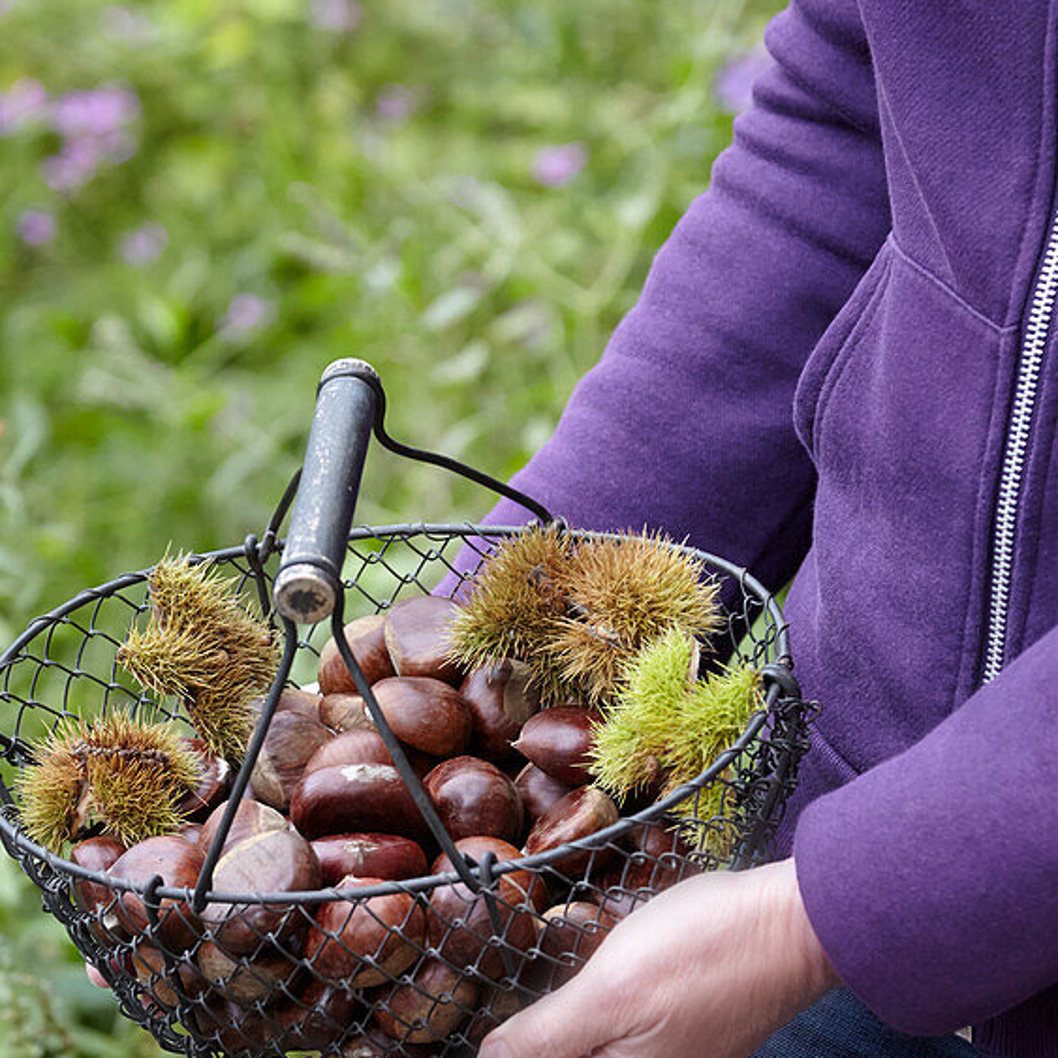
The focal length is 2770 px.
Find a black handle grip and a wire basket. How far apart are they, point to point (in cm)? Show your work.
Black handle grip: at (329, 489), depth ≈ 95.1 cm
Wire basket: at (373, 931), depth ≈ 97.1 cm
Gap across the image ≈ 15.4 cm
Depth gap = 97.1 − 95.1 = 2.0 cm
Total distance = √(gap across the image² + depth gap²) = √(15.4² + 2.0²) = 15.5 cm
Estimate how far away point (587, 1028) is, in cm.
96.8
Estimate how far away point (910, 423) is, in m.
1.03
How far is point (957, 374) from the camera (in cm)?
101.3
